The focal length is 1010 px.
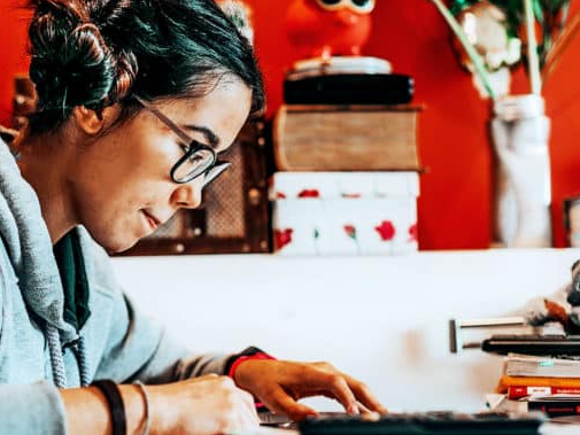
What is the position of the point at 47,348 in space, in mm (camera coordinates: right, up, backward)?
(-284, -153, -1174)

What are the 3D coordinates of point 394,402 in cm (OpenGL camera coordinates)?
(17, -30, -164)

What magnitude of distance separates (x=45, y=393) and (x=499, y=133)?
119 cm

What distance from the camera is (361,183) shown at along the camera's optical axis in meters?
1.67

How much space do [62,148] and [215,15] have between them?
24cm

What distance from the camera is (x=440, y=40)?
206 cm

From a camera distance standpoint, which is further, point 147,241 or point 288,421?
point 147,241

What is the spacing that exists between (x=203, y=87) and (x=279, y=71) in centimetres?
83

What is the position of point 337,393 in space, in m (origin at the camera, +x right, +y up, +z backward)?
(0.06, -0.22, -1.25)

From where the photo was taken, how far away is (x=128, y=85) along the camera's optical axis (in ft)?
3.70

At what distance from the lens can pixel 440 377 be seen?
166 centimetres

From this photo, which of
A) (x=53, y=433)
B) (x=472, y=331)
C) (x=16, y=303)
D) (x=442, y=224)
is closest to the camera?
(x=53, y=433)

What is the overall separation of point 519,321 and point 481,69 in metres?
0.49

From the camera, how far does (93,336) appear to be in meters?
1.40

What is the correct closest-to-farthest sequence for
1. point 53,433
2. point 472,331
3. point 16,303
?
point 53,433 < point 16,303 < point 472,331

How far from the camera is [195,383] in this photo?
3.18 ft

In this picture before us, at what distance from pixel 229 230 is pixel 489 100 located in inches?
22.0

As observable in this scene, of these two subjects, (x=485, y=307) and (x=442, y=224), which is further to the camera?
(x=442, y=224)

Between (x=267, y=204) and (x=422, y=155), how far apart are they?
47cm

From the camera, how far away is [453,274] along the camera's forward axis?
66.1 inches

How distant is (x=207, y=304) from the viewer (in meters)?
1.63

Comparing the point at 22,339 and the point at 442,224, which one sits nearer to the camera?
the point at 22,339

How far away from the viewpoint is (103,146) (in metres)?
1.16
